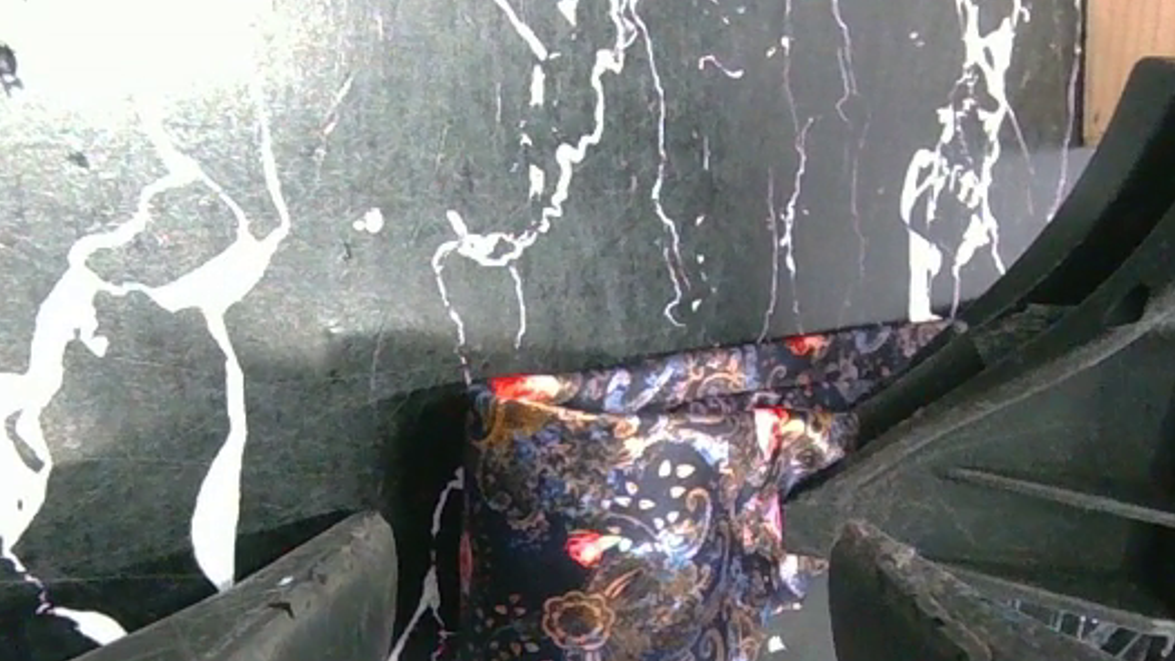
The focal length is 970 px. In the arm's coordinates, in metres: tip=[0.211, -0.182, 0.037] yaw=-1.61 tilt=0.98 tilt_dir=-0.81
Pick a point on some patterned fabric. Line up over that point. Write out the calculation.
Patterned fabric: at (642, 458)
Going straight down, the gripper lands at: (605, 537)
Error right in the image ≈ -0.004 m
Error up in the image ≈ 0.016 m
Image right, in the arm's axes = (cos(yaw), sin(yaw)) = (cos(-1.61), sin(-1.61)) = (-0.039, -0.999)
Image up, in the arm's axes = (-sin(yaw), cos(yaw)) = (0.999, -0.039)
Move = error right × image right + error up × image up = -0.004 × (-0.039, -0.999) + 0.016 × (0.999, -0.039) = (0.016, 0.003) m
Target = tip + move = (0.211, -0.182) + (0.016, 0.003) = (0.227, -0.179) m
Length of the move = √(0.016² + 0.003²) = 0.016 m
Lined up before the move (within 0.02 m)? 0.016 < 0.02, so yes
